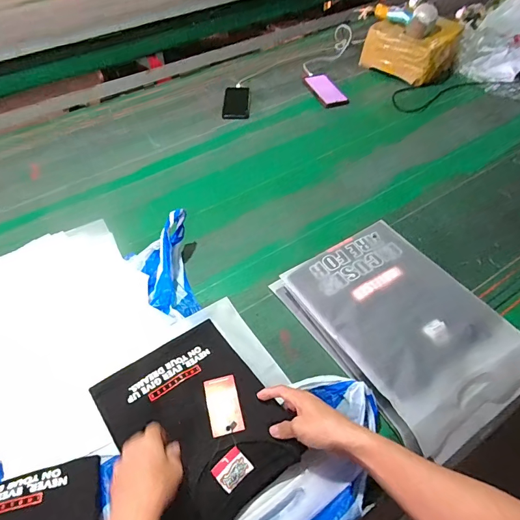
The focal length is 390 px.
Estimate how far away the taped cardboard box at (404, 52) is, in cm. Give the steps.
Edge pixels: (361, 52), (457, 52)
True size parallel to the image plane ~ 30.0 cm
Size in pixels = 457 - 361 = 96 px
Distance = focal length * true size / size in pixels = 390 * 30.0 / 96 = 121.9 cm
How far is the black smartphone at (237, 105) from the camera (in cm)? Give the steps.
Edge pixels: (235, 86), (235, 120)
True size parallel to the image plane ~ 10.0 cm
Size in pixels = 120 - 86 = 34 px
Distance = focal length * true size / size in pixels = 390 * 10.0 / 34 = 114.7 cm
